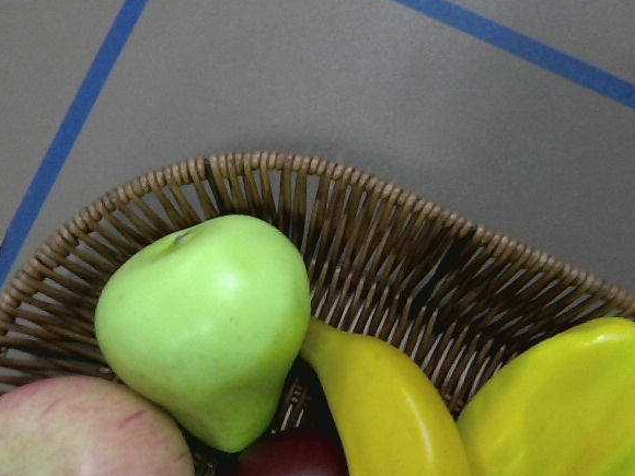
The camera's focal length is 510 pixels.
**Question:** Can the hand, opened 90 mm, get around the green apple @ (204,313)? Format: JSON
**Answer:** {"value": true}

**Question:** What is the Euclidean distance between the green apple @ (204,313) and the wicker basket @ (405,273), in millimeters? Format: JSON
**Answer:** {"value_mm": 92}

